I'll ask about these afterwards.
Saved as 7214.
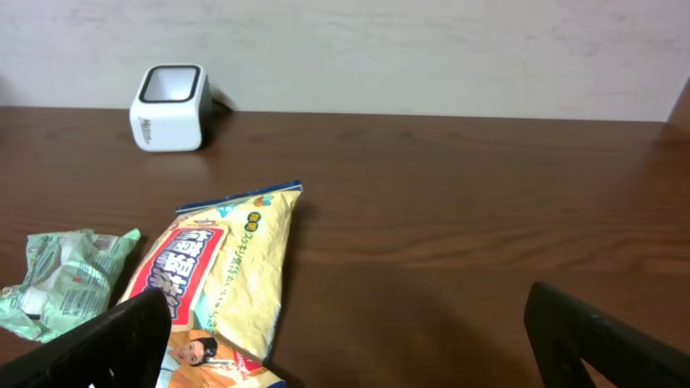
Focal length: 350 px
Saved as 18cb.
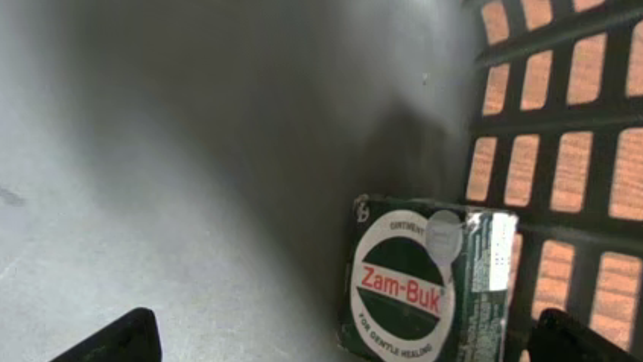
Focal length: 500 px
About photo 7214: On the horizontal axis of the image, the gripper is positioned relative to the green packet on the right.
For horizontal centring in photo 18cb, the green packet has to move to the left.
